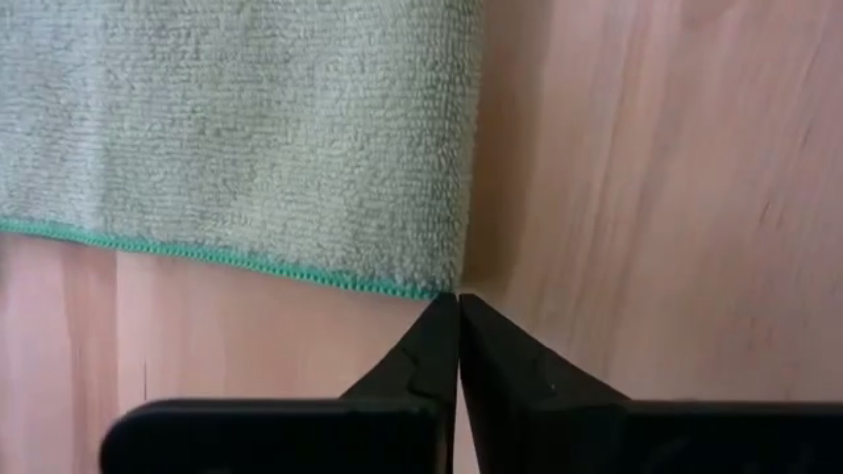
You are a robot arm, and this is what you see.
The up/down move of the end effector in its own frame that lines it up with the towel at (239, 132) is 4.4 cm up.
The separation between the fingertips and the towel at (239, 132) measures 7.5 cm.
